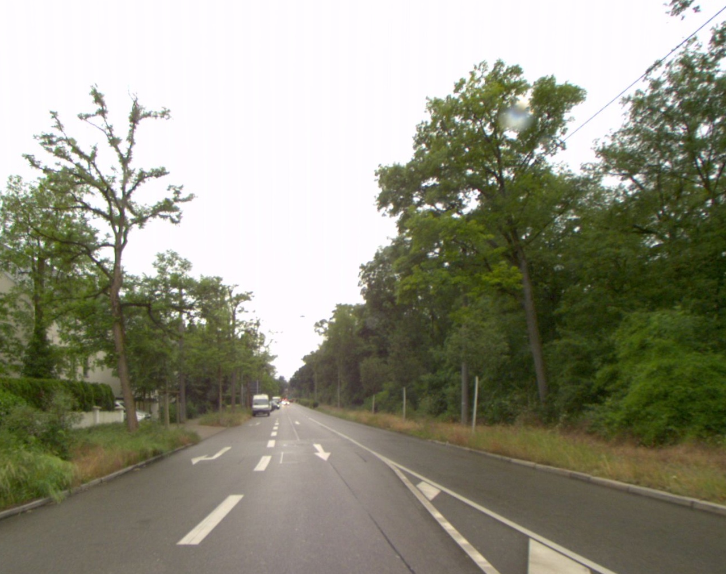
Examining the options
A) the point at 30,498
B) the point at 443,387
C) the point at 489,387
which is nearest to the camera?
the point at 30,498

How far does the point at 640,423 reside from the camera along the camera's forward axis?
17571 millimetres

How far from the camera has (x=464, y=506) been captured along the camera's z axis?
7.79m

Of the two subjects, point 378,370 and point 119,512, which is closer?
point 119,512

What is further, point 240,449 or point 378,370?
point 378,370

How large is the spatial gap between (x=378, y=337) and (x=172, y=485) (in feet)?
183

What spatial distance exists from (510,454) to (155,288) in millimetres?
11716

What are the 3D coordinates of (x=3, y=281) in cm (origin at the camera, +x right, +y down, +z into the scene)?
(-2214, -52, 3002)

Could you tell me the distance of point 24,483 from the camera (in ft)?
23.0

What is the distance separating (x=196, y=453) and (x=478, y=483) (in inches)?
378

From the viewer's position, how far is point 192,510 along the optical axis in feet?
23.9

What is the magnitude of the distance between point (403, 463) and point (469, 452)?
12.4ft

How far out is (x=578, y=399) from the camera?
22176 mm

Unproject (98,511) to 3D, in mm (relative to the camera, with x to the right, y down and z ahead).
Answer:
(-4247, 3499, 7291)

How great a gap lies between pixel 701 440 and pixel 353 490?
39.4ft

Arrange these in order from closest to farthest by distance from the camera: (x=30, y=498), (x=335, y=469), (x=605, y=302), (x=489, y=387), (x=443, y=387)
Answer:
(x=30, y=498), (x=335, y=469), (x=605, y=302), (x=489, y=387), (x=443, y=387)

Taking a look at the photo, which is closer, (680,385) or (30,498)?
(30,498)

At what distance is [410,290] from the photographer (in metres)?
26.4

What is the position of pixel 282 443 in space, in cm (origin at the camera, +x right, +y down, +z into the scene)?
(-308, 584, 1866)

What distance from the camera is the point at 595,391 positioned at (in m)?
22.1

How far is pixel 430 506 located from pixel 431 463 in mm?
5641

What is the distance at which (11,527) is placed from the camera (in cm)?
613

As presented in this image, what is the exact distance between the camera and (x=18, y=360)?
25.3 meters
